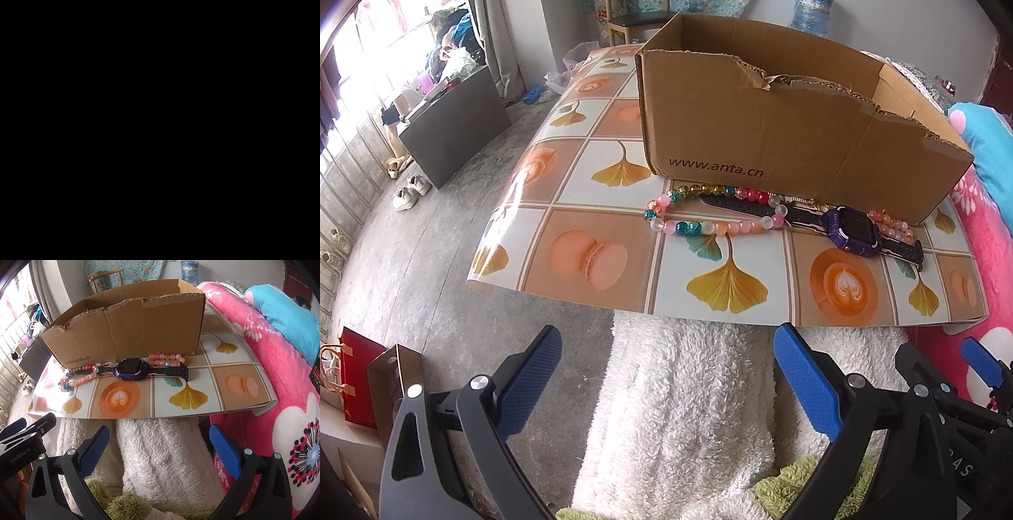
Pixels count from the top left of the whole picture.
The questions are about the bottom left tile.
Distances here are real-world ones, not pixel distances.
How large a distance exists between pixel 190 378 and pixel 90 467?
15.9 centimetres

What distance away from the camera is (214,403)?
0.15 m

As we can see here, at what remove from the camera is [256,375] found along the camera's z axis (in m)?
0.16

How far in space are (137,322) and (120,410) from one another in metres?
0.12

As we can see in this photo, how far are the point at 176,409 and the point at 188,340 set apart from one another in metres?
0.10

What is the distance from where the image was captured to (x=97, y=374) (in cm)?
18.9

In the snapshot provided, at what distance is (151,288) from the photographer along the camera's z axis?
26.3 cm

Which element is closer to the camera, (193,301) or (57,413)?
(193,301)

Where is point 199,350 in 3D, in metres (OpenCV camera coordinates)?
(0.074, -0.075, 0.201)

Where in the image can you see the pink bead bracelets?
[165, 357]

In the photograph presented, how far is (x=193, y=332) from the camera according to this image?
0.499ft

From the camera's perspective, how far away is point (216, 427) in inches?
4.09

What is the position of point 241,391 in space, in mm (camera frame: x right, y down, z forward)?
(119, -1, 150)

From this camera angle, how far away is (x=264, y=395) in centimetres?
14.0

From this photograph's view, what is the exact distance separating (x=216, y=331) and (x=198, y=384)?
0.520 feet

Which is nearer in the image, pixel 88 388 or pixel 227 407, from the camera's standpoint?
pixel 227 407

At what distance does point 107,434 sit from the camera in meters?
0.11
